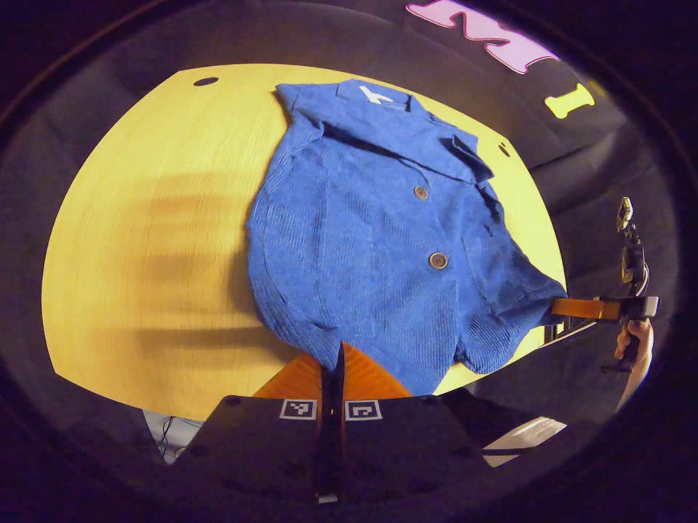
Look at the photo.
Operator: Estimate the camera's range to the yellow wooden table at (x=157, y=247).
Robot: 18.2 cm
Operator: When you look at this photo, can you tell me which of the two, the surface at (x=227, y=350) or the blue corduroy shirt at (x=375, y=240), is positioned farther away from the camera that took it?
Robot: the blue corduroy shirt at (x=375, y=240)
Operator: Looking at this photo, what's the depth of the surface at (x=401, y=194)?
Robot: 28.2 cm
